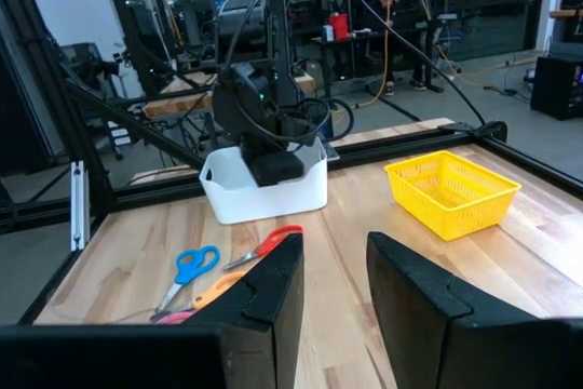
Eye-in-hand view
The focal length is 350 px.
Cutting the print down the middle and keeping only the right piece, would you still have most of the scissors at (191, 265)?
No.
Would pushing the scissors at (191, 265) toward the gripper mean moving it rightward in the camera's view?
Yes.
